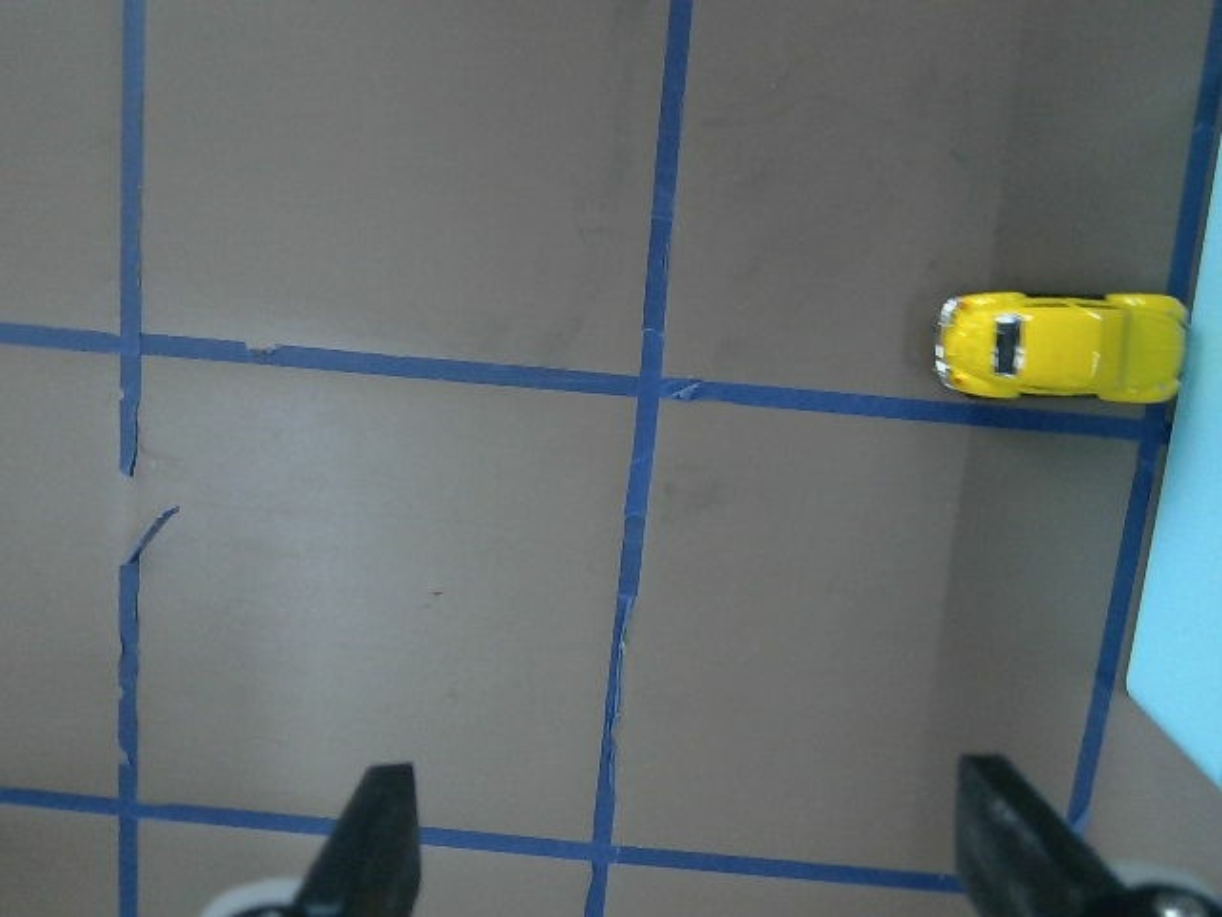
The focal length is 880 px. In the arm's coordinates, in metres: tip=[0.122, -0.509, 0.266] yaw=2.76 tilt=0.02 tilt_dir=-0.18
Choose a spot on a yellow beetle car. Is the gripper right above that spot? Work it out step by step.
Yellow beetle car: pixel (1007, 344)
Going straight down, the gripper lands at: (655, 524)
Offset right in the picture ≈ 0.152 m
Offset up in the picture ≈ 0.083 m
Picture right, in the arm's axes = (cos(yaw), sin(yaw)) = (cos(2.76), sin(2.76)) = (-0.928, 0.372)
Picture up, in the arm's axes = (-sin(yaw), cos(yaw)) = (-0.372, -0.928)
Move = offset right · picture right + offset up · picture up = 0.152 · (-0.928, 0.372) + 0.083 · (-0.372, -0.928) = (-0.172, -0.020) m
New position = tip + move = (0.122, -0.509) + (-0.172, -0.020) = (-0.050, -0.529) m
Length of the move = √((-0.172)² + (-0.020)²) = 0.173 m
Lined up (within 0.02 m)? 0.173 ≥ 0.02, so no
